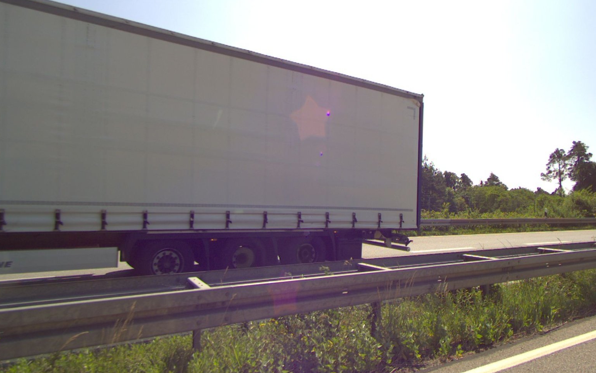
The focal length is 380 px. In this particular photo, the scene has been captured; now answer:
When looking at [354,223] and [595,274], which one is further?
[354,223]

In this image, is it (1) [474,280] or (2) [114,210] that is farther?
(2) [114,210]

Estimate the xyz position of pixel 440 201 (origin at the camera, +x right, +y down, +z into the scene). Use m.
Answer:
(3.55, 0.37, 9.32)

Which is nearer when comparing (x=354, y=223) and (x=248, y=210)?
(x=248, y=210)

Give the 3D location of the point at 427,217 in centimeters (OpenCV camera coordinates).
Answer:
(316, 73, 910)

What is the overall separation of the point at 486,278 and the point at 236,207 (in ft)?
13.3

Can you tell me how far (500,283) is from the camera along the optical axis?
484 cm

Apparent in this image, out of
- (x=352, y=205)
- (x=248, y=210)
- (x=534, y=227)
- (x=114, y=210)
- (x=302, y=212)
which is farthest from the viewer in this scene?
(x=534, y=227)

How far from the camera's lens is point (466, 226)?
19.5 meters

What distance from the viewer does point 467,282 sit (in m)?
4.51

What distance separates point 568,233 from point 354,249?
16.8 metres

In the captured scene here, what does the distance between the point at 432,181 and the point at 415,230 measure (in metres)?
1.23

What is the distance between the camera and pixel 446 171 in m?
9.44

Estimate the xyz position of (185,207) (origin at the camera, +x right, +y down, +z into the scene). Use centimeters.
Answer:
(-181, 33, 622)

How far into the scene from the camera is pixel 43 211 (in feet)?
17.3

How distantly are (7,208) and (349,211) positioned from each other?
565cm

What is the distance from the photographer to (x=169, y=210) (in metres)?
6.09

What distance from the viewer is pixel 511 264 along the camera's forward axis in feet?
16.2

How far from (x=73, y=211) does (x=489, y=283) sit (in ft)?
18.7

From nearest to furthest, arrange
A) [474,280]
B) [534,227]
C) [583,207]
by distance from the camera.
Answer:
[474,280]
[534,227]
[583,207]

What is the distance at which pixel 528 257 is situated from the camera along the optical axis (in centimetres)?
631

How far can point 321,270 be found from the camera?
173 inches

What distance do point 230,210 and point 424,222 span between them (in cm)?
488
